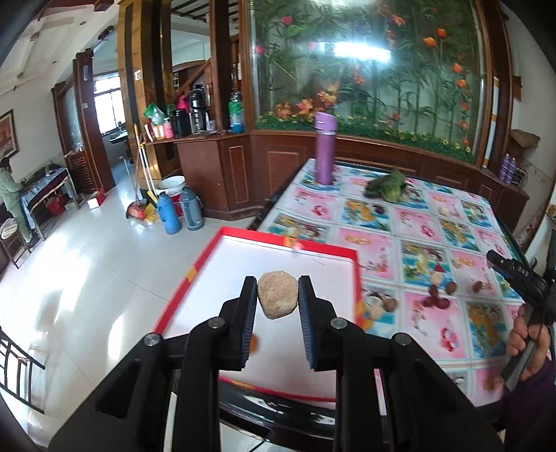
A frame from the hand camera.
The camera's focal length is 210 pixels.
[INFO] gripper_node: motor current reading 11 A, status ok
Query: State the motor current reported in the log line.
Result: 11 A
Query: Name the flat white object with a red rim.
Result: a tray
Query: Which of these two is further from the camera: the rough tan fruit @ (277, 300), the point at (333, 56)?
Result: The point at (333, 56)
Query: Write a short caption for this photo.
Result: A gripper holds a round tan object over a white tray on a table.
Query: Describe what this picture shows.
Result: A gripper with dark fingers holds a rough tan round object above a red-rimmed white tray, beside a colorful patterned tablecloth with small round items on it, in a bright room with a large window.
